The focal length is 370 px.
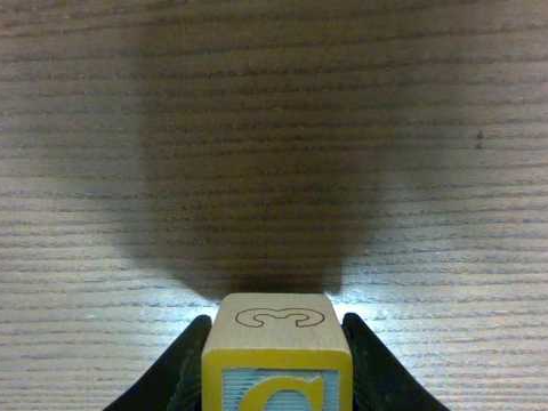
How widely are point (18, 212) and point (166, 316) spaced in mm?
49

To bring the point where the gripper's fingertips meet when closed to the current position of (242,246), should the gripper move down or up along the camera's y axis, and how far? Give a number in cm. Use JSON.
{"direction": "up", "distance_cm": 2.3}

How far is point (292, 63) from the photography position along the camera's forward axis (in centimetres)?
8.7

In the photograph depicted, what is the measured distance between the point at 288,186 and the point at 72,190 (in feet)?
0.184

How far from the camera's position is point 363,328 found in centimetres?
8.4

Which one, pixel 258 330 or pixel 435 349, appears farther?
pixel 435 349

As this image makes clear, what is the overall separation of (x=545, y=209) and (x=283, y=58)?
0.080 metres

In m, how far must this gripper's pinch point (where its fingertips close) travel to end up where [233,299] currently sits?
0.013

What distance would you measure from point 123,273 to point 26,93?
5.2cm

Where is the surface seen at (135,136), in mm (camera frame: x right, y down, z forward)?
(-34, -17, 91)

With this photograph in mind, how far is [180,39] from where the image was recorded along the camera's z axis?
8.5 centimetres

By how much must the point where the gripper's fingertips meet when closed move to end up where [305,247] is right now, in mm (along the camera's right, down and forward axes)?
(11, -23, 6)

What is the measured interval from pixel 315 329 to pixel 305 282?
0.91 inches

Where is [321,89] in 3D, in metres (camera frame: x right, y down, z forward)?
(0.011, -0.028, 0.089)

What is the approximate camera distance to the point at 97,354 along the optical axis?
0.367 feet

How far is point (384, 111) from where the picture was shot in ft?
0.297

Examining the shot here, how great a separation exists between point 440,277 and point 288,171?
5.3cm

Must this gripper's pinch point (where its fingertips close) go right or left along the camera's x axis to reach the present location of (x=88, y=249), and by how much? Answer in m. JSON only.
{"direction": "left", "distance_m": 0.049}

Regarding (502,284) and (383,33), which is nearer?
(383,33)

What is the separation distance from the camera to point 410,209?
0.098m

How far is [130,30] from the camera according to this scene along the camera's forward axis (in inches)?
3.30

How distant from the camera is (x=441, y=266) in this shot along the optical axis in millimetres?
104

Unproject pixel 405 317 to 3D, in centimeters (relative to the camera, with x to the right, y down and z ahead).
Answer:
(3.9, 3.3, 10.9)

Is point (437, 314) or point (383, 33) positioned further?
point (437, 314)

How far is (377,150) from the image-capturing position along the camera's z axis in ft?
0.306
